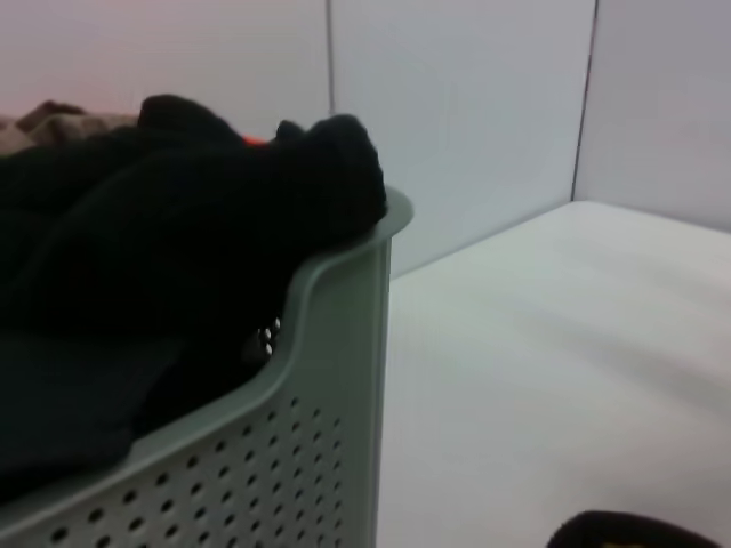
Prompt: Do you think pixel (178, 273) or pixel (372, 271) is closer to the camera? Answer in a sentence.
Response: When pixel (178, 273) and pixel (372, 271) are compared by distance to the camera, the closer is pixel (178, 273).

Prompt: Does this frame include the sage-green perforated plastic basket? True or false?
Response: True

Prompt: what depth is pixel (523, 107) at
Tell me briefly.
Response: The distance from the camera to pixel (523, 107) is 70.3 cm.

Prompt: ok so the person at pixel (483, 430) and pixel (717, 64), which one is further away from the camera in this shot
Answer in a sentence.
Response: This image doesn't seem to have a person in it.

